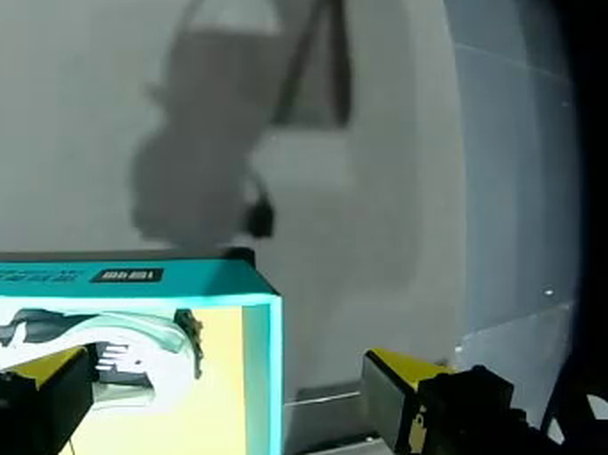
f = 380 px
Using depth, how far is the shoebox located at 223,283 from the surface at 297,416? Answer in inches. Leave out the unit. 9.5
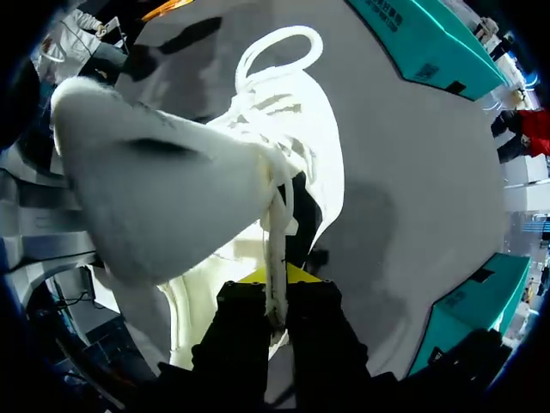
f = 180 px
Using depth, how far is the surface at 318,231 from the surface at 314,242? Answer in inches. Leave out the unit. 0.6
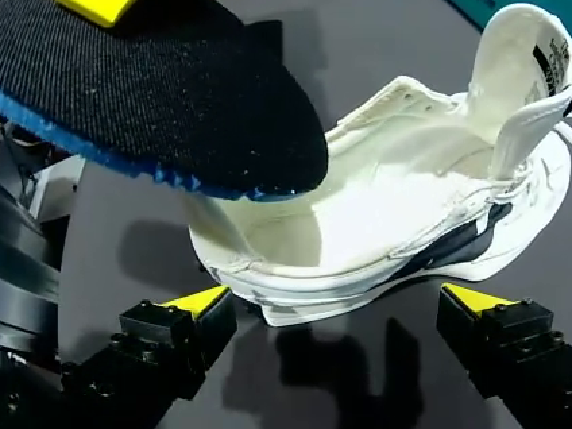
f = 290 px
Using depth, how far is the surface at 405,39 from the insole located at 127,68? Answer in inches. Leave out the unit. 15.3
